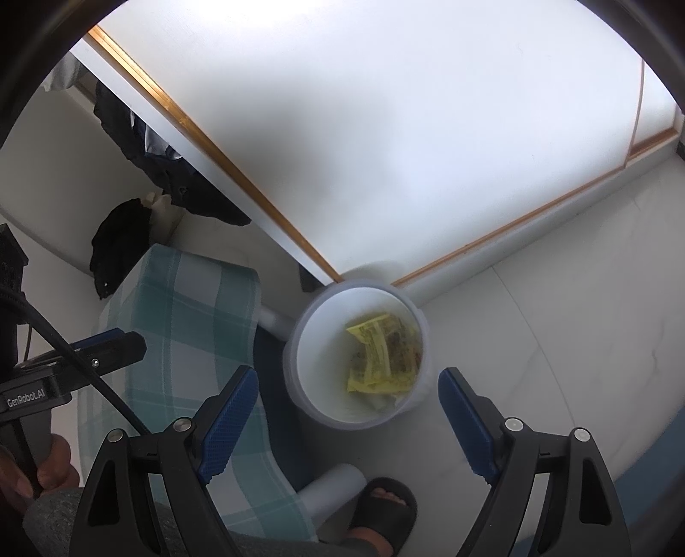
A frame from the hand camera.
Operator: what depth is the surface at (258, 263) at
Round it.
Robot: The camera is 0.84 meters from the surface at (258, 263).
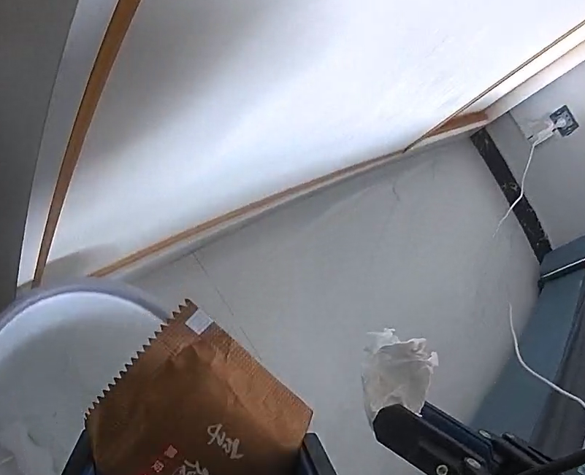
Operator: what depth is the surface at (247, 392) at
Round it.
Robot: The camera is 0.10 meters from the surface at (247, 392).
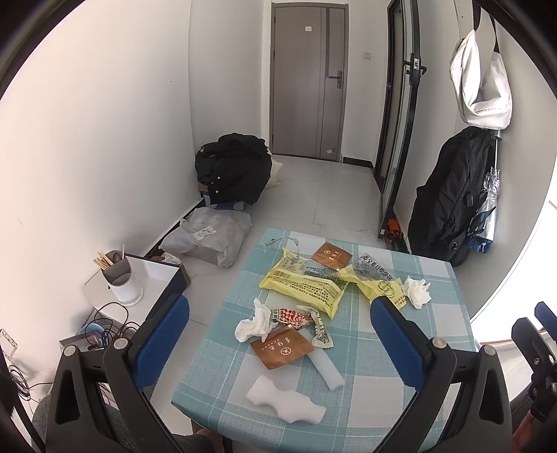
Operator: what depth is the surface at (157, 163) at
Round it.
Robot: The camera is 0.87 meters from the surface at (157, 163).
